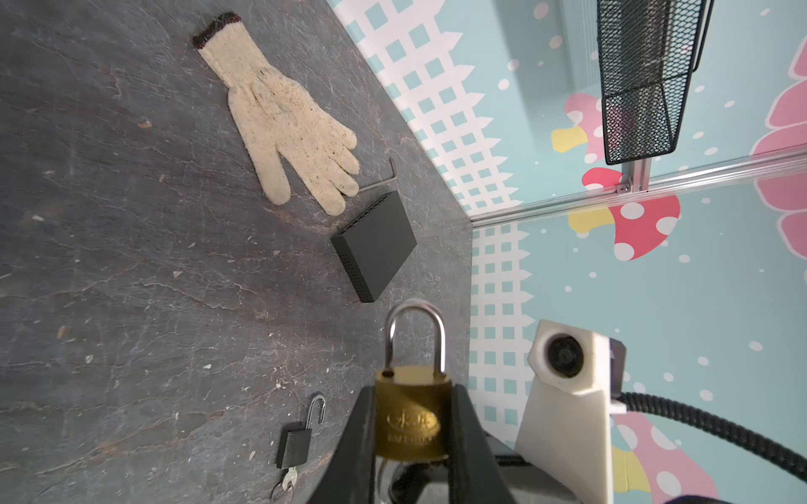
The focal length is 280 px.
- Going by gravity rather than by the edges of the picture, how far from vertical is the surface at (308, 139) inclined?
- About 84°
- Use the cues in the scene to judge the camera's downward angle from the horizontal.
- About 32°
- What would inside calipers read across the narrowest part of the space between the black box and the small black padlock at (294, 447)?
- About 0.120 m
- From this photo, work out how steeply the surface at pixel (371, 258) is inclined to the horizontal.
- About 1°
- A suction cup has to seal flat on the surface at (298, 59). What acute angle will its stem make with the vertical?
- About 0°
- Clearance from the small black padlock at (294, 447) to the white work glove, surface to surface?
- About 0.197 m
